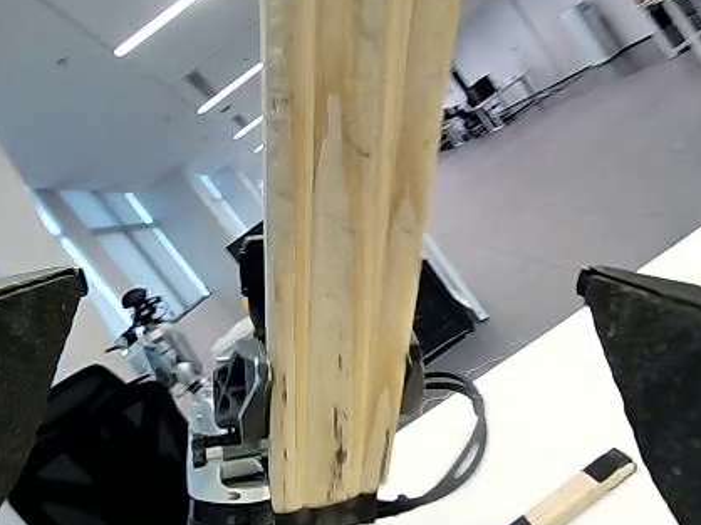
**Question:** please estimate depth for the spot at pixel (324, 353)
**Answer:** Close to 6.4 inches.

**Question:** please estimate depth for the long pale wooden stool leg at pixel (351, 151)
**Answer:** Close to 5.1 inches.

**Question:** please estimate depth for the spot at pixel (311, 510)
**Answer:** Close to 7.6 inches.

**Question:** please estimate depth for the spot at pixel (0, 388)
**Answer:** Close to 2.9 inches.

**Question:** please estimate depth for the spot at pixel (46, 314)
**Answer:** Close to 3.4 inches.

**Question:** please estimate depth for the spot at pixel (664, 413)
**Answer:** Close to 3.0 inches.

